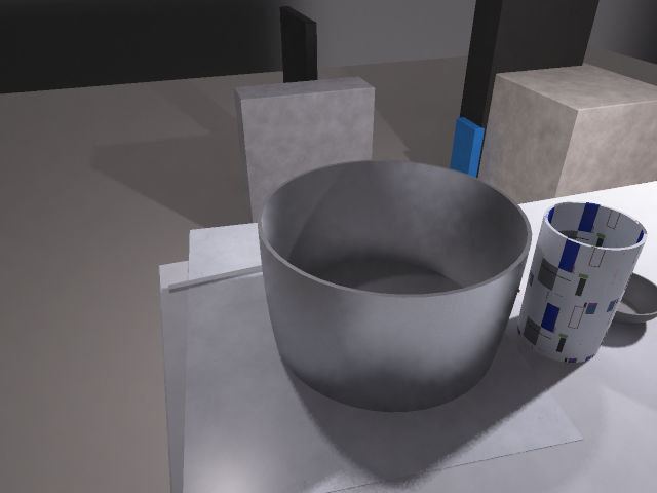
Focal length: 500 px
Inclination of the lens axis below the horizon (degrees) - 33 deg
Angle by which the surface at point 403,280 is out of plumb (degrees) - 90 deg
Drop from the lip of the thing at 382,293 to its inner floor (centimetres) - 14 centimeters
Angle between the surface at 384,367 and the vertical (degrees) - 3 deg
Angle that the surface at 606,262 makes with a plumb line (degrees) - 0 deg
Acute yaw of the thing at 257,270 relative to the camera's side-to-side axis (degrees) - 21 deg
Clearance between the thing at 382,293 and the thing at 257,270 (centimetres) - 4 centimeters
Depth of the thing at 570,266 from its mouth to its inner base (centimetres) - 14 centimeters
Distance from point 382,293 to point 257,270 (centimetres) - 29 centimeters
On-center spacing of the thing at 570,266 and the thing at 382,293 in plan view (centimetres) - 19 centimeters
